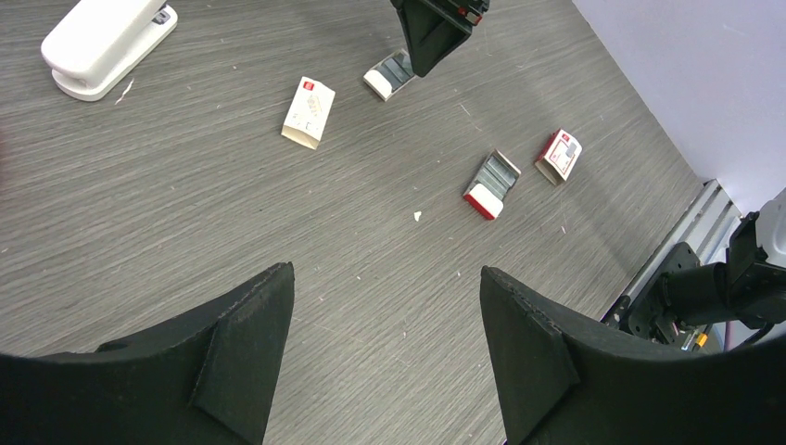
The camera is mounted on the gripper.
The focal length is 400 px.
Is the small white box located at [312, 102] less than 30cm from the gripper's fingertips? -> Yes
Is the white stapler located at [110, 31] further left than the gripper is? -> Yes
